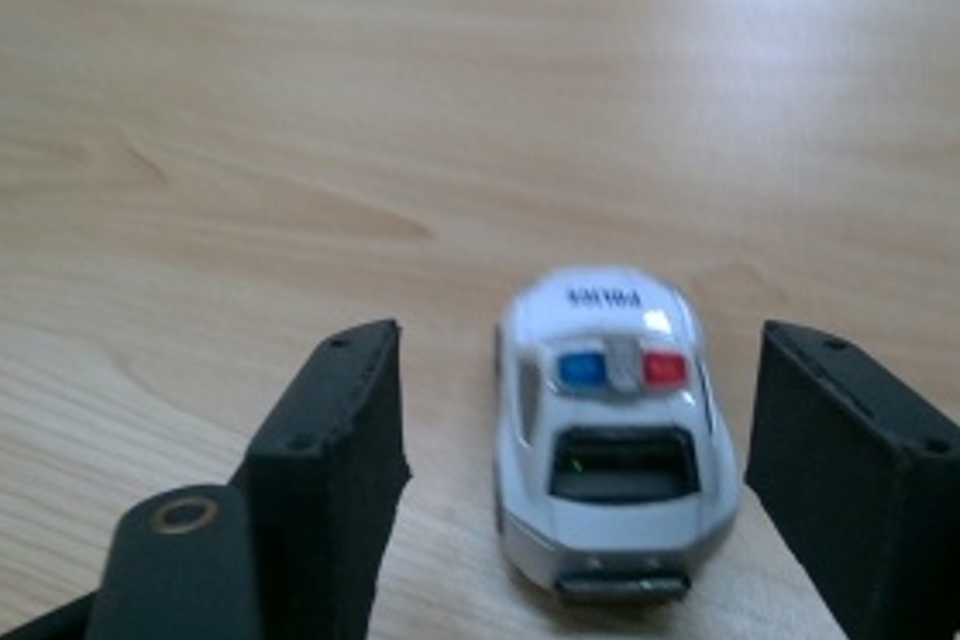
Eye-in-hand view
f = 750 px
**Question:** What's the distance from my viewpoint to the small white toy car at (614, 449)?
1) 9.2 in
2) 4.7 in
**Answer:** 2

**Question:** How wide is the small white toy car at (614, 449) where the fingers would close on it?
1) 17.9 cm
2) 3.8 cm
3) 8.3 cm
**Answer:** 2

